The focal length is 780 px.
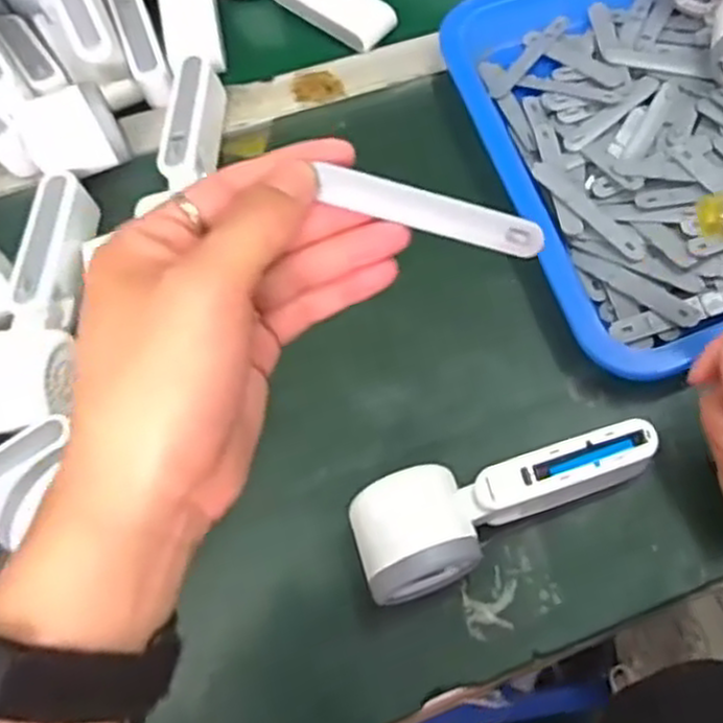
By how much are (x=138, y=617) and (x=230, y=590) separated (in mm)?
203

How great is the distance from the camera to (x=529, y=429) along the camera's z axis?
478 mm

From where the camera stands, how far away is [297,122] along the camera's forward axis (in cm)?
59.1

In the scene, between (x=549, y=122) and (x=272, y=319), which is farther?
(x=549, y=122)

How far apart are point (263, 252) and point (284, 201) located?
0.022 m

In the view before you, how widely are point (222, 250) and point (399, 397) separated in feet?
0.854

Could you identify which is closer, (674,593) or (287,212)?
(287,212)

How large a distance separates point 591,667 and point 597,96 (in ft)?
1.859

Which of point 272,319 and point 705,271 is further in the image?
point 705,271

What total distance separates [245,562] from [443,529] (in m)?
0.124

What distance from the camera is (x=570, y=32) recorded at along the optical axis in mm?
566

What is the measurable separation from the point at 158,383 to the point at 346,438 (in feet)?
0.838

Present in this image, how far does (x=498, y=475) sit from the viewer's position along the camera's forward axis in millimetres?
419

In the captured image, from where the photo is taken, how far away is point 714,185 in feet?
1.528

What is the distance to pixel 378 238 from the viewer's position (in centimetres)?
30.1

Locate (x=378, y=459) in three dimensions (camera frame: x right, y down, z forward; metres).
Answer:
(0.016, 0.056, 0.496)

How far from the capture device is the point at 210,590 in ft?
1.560

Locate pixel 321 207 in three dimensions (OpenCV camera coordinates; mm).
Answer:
(-13, -59, 295)

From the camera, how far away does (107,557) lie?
0.264 m

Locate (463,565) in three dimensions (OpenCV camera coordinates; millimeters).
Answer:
(57, 104, 419)

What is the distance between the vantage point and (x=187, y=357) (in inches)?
10.00

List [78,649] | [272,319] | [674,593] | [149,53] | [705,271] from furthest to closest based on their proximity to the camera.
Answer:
[149,53], [705,271], [674,593], [272,319], [78,649]

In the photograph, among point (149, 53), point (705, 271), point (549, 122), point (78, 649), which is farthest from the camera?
point (149, 53)
